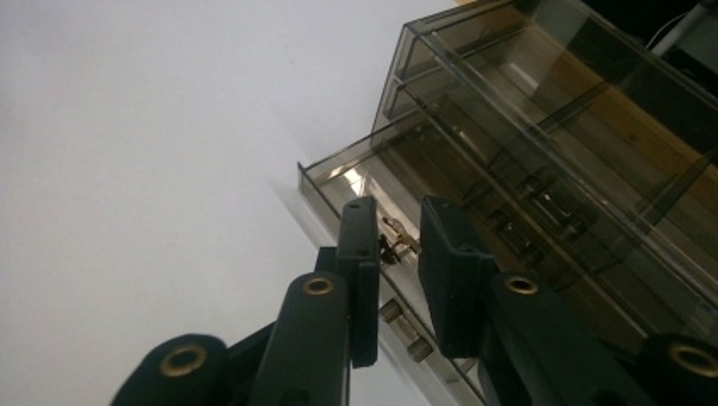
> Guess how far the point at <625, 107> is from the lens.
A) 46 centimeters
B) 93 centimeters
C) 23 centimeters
C
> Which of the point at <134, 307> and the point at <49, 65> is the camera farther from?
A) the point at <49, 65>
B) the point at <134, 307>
A
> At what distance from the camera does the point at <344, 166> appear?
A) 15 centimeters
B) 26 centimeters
B
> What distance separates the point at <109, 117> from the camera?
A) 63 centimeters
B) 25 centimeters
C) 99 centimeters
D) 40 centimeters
B
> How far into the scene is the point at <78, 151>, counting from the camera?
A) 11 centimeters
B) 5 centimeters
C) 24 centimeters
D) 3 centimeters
C
